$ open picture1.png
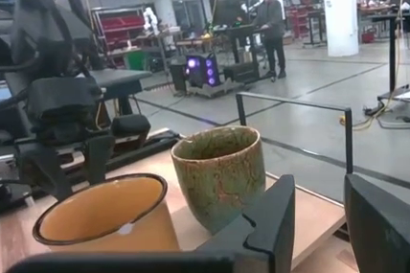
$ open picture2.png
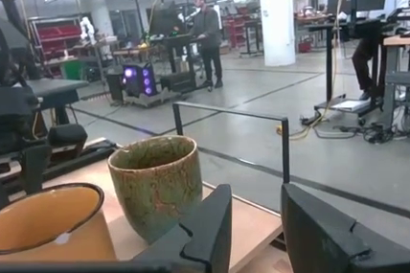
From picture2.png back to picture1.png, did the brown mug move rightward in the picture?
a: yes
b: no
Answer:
a
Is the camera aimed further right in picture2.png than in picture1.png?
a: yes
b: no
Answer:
a
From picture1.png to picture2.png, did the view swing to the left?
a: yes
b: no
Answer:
b
